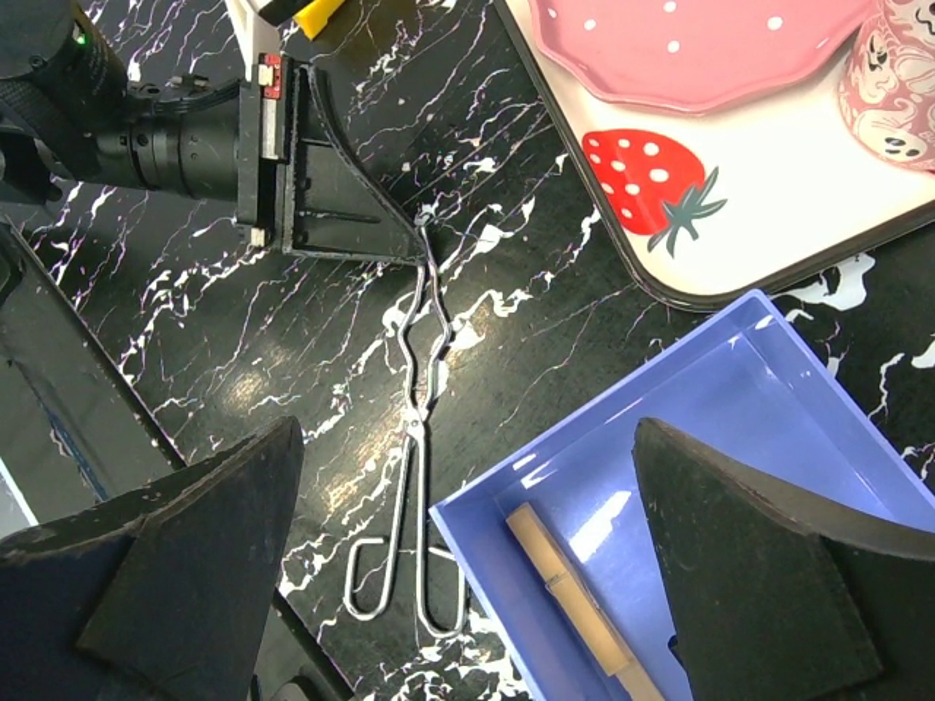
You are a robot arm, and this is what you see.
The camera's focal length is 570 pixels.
what move in the camera's directions, left/right, up/down and forward/back, gets the tan wooden clamp at (571, 584) to where the silvery forceps at (414, 422) is? Answer: left: 8.5 centimetres, up: 7.3 centimetres and forward: 6.4 centimetres
Getting the tan wooden clamp at (571, 584) to the blue bin at (760, 380) means moving it which way on screen, right or left? Answer: right
To get the tan wooden clamp at (571, 584) to the blue bin at (760, 380), which way does it have to go in the frame: down or up? Answer: up
